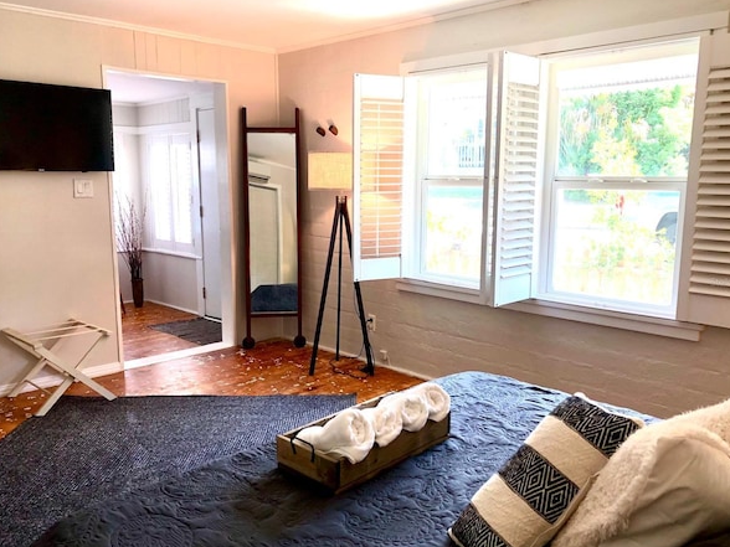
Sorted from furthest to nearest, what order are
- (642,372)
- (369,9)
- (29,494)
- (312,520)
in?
1. (369,9)
2. (642,372)
3. (29,494)
4. (312,520)

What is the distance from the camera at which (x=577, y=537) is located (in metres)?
1.21

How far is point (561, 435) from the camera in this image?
1378mm

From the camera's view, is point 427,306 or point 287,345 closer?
point 427,306

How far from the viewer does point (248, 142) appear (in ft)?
16.2

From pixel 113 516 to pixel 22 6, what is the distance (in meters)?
3.51

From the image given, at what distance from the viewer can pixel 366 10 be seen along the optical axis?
12.6 ft

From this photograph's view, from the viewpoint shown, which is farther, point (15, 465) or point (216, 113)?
point (216, 113)

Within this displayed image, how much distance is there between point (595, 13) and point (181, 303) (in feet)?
16.6

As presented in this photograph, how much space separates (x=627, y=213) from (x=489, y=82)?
1.03 metres

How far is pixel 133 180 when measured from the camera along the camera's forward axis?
701 centimetres

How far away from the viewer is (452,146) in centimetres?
408

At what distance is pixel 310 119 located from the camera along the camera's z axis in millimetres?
4900

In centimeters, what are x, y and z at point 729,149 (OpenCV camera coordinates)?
(163, -55, 274)

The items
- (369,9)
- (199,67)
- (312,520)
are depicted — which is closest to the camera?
(312,520)

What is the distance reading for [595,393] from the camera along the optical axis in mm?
3402

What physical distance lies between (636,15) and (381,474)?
2.64m

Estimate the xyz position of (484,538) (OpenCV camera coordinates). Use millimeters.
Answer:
(263, 583, 1328)

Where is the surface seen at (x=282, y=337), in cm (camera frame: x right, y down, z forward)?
(-73, 57, 539)

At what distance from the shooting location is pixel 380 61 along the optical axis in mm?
4330

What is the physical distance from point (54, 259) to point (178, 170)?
2.65 meters

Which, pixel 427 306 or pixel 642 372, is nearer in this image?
pixel 642 372

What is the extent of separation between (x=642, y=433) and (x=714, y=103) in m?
2.14
